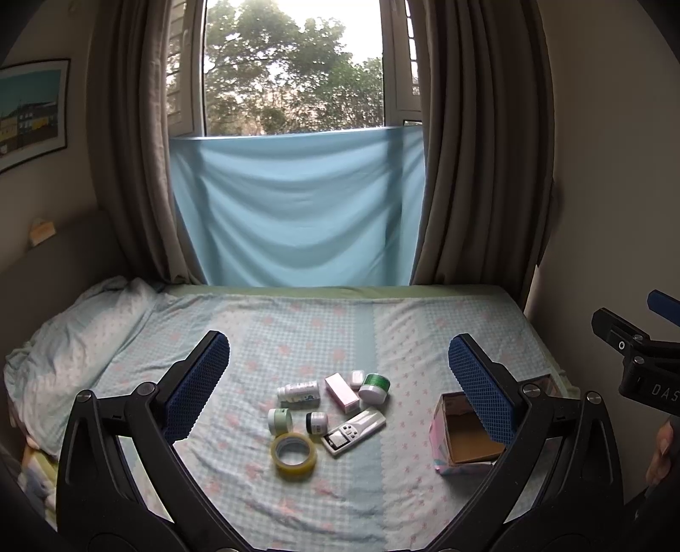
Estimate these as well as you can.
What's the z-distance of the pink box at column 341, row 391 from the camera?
About 0.592m from the camera.
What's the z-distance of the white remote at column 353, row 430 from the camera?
About 0.512m from the camera.
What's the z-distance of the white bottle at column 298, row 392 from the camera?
About 0.587m from the camera.
